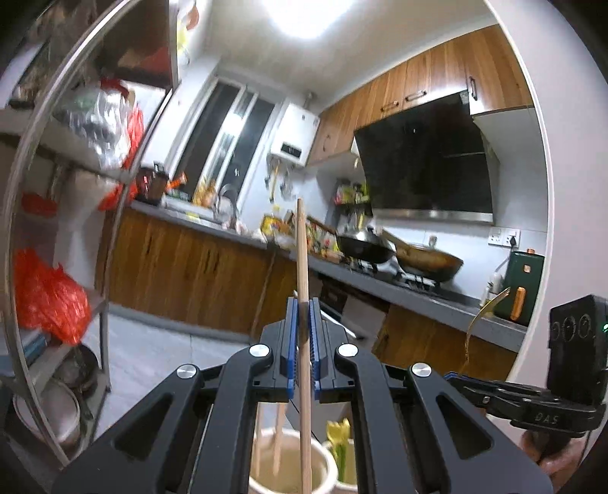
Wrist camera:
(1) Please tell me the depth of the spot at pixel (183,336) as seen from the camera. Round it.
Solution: 1.4 metres.
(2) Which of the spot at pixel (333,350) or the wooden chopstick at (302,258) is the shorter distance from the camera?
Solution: The spot at pixel (333,350).
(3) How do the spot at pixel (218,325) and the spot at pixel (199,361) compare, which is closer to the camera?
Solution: The spot at pixel (199,361).
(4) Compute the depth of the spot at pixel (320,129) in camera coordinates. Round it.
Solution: 2.0 metres.
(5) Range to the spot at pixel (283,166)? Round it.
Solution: 2.1 metres.
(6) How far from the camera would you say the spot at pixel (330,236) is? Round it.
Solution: 1.9 metres.
